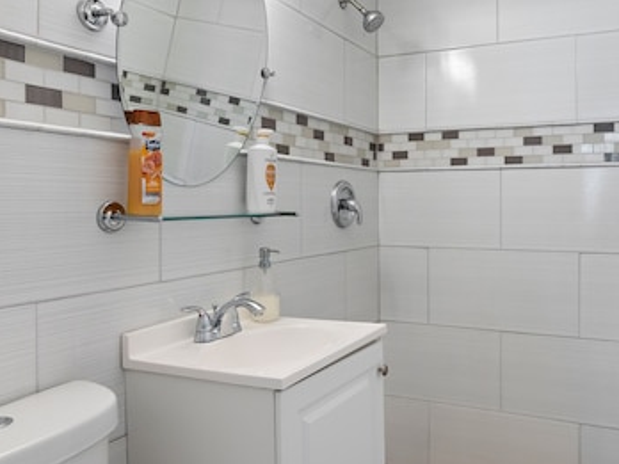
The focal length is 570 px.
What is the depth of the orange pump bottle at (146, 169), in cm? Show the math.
Endpoints: (144, 109), (145, 217)
Real size: about 22.9 cm
Apparent size = sqrt((145 - 144)^2 + (217 - 109)^2) = 108 px
Depth = focal length * real size / apparent size = 570 * 22.9 / 108 = 120.9 cm
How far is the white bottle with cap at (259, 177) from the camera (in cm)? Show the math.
Endpoints: (262, 128), (260, 214)
Real size: about 24.4 cm
Apparent size = sqrt((262 - 260)^2 + (214 - 128)^2) = 86 px
Depth = focal length * real size / apparent size = 570 * 24.4 / 86 = 161.7 cm
